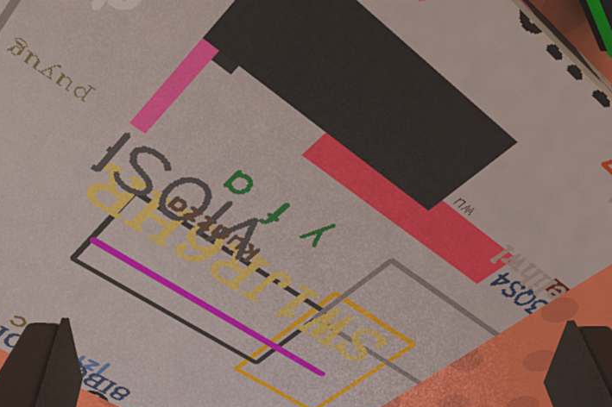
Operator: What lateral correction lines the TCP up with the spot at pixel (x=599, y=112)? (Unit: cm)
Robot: Right: 7 cm
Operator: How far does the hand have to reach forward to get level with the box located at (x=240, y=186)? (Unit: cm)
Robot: 6 cm
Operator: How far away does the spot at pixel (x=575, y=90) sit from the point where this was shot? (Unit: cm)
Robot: 16 cm
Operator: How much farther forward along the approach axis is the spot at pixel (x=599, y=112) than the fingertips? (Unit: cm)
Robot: 6 cm
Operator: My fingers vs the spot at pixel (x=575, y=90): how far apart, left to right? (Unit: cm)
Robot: Right: 6 cm
